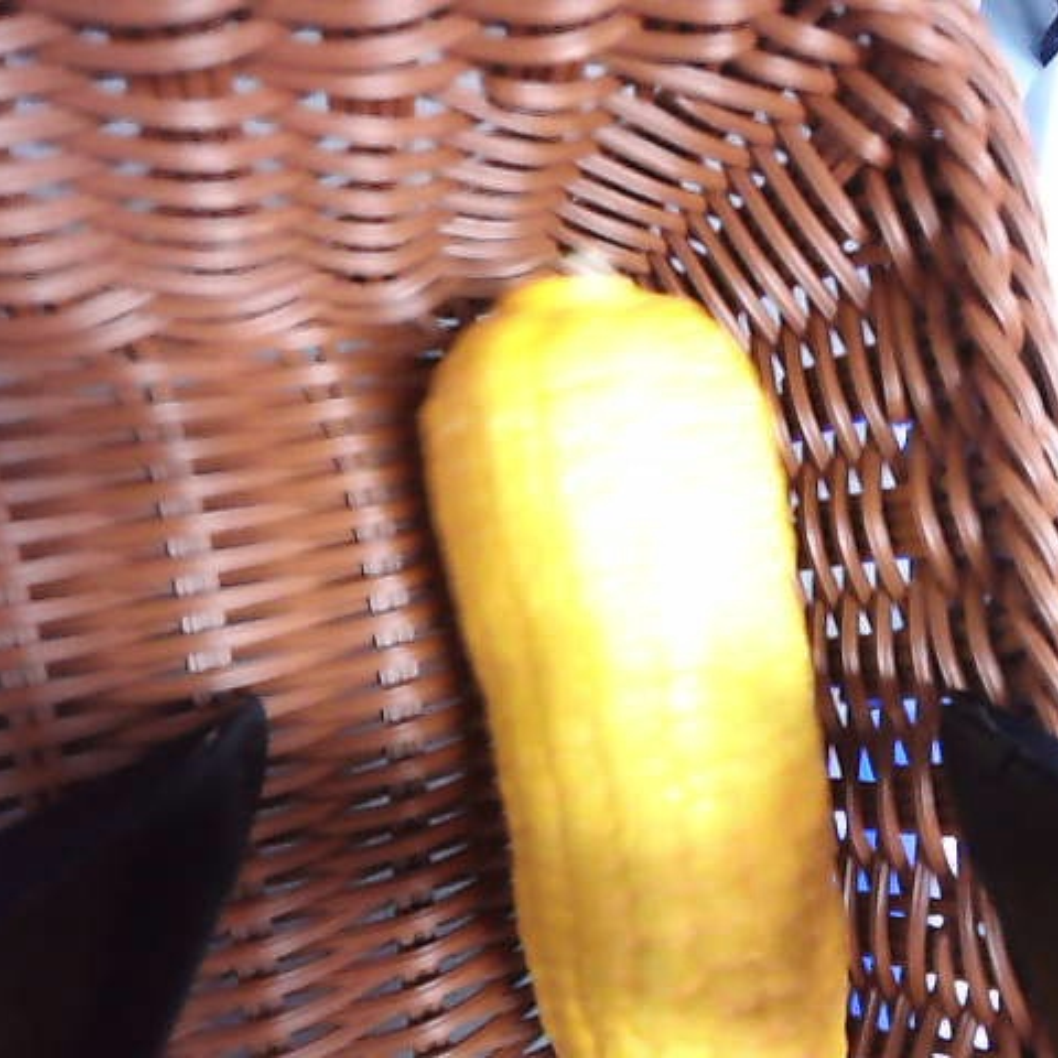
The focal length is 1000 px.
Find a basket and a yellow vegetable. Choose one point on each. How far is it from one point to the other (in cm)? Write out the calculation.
Basket: at (201, 230), depth ≈ 12.3 cm
Yellow vegetable: at (607, 483), depth ≈ 12.4 cm
Difference across the image ≈ 5.8 cm
Depth difference = 12.4 - 12.3 = 0.1 cm
Straight-line distance = √(difference across the image² + depth difference²) = √(5.8² + 0.1²) = 5.8 cm
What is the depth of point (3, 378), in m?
0.13
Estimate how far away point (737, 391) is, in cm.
13.4
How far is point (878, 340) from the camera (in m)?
0.14
